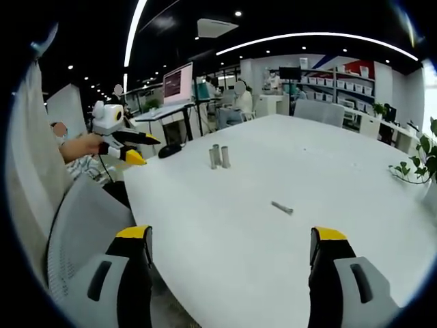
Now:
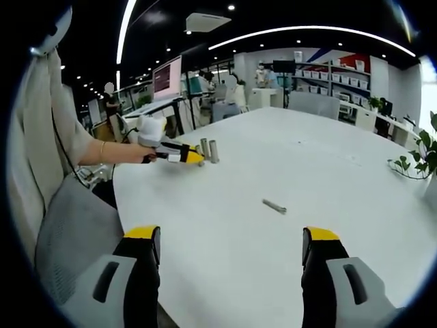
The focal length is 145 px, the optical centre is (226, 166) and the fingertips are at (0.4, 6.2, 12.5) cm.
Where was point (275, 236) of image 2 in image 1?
[283, 234]
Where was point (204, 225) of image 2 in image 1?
[217, 224]
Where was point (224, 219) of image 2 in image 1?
[236, 218]
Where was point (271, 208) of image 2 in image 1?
[279, 209]
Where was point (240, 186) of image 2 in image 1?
[249, 190]
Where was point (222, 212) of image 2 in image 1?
[233, 212]
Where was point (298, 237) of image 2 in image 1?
[305, 238]
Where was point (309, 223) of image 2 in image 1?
[316, 223]
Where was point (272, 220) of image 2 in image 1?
[279, 221]
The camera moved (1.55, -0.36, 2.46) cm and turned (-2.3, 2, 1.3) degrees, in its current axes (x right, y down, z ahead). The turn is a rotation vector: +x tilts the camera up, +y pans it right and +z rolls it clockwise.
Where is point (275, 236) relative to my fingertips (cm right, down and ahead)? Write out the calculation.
Match in image 1: (283, 234)
Lens distortion: too large to triangulate
Estimated depth ≈ 20.6 cm
Right of the camera ≈ 8.0 cm
Down from the camera ≈ 11.3 cm
Offset = (right, down, depth) − fingertips = (8.0, 11.3, 20.6) − (0.4, 6.2, 12.5) = (7.6, 5.1, 8.1) cm
Would the fingertips close on that exact spot? no
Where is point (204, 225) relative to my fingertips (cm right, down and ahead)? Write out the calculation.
Match in image 1: (217, 224)
Lens distortion: small
With the camera's turn undone = (217, 224) rotated by (2.3, -2, -1.3) degrees = (213, 218)
Disparity in x = 213 − 204 = 9 px, too small to triangulate
Estimated depth ≈ 23.9 cm
Right of the camera ≈ -3.8 cm
Down from the camera ≈ 10.5 cm
Offset = (right, down, depth) − fingertips = (-3.8, 10.5, 23.9) − (0.4, 6.2, 12.5) = (-4.2, 4.3, 11.4) cm
Would the fingertips close on that exact spot? no
